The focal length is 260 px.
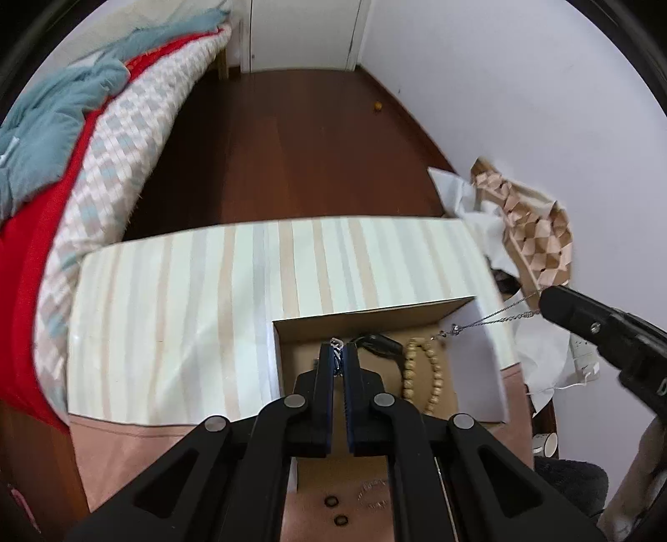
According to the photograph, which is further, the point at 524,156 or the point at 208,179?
the point at 208,179

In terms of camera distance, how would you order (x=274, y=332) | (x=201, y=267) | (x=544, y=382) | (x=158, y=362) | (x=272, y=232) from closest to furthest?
(x=274, y=332), (x=158, y=362), (x=201, y=267), (x=272, y=232), (x=544, y=382)

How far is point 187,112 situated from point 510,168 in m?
1.67

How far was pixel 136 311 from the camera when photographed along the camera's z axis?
21.6 centimetres

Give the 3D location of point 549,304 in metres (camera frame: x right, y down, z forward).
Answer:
(0.114, 0.011, 0.101)

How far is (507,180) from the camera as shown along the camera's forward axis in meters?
0.67

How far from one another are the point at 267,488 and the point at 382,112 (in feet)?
5.51

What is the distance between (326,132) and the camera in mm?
1105

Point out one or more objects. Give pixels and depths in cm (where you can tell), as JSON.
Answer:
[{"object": "open box", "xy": [479, 367], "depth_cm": 20.0}, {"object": "silver chain", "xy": [455, 330]}]

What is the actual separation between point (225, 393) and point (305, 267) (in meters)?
0.15

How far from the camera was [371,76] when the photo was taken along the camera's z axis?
1.45 m

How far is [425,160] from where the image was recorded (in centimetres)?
113.3

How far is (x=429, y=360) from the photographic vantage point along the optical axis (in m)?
0.24

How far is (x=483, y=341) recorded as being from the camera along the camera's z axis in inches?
7.66

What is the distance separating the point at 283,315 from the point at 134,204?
0.35m

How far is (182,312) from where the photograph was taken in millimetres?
226

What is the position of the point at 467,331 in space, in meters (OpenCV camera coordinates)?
(0.125, 0.045, 0.216)
